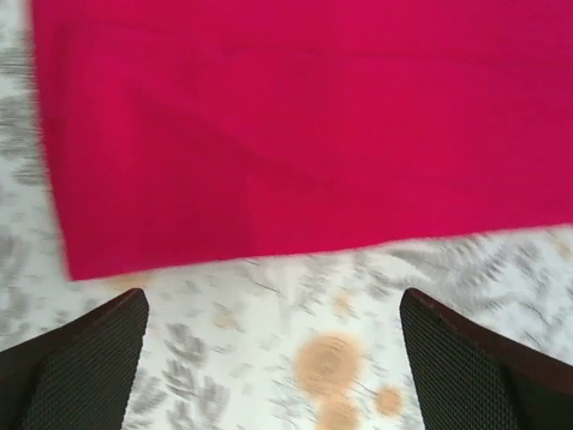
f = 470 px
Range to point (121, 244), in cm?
25.6 cm

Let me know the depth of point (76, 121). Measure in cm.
24.3 cm

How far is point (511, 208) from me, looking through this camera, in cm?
32.4 cm

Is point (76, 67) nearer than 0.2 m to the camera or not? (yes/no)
No

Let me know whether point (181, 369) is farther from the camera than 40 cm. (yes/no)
No

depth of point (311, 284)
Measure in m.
0.296 m

